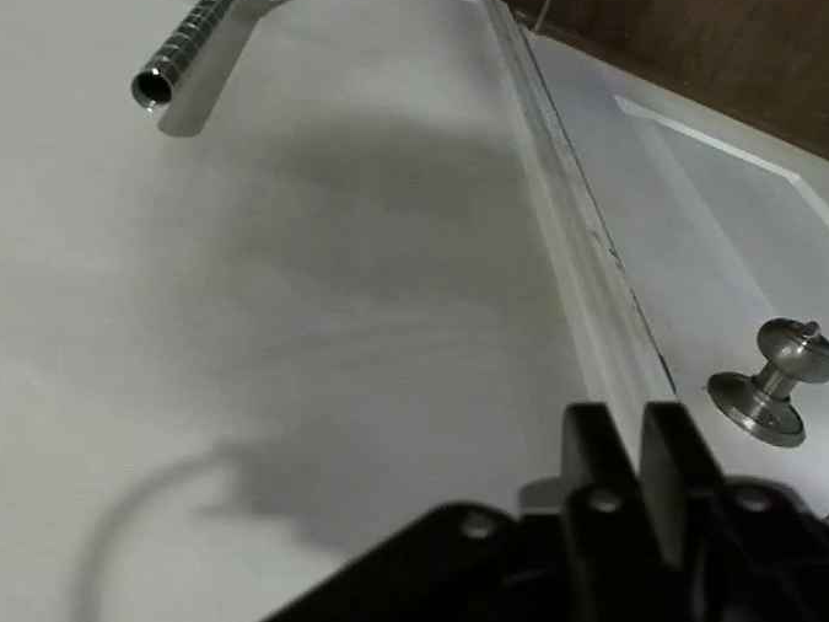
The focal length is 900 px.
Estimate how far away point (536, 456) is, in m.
0.42
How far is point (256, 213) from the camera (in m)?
0.51
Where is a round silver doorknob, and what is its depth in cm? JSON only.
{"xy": [774, 385], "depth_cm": 56.1}
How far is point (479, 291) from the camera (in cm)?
54.4
